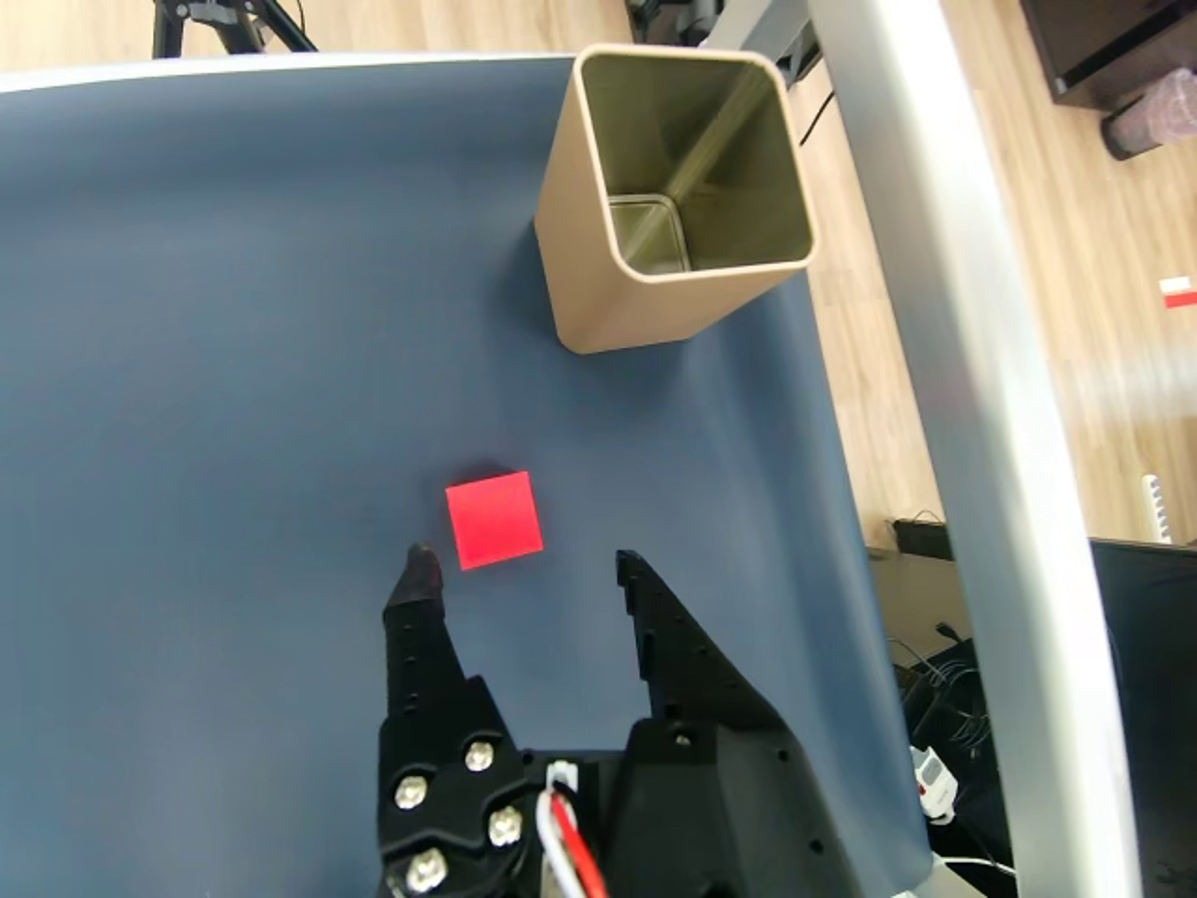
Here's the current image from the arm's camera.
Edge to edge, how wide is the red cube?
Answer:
34 mm.
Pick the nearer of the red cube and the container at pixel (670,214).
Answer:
The red cube.
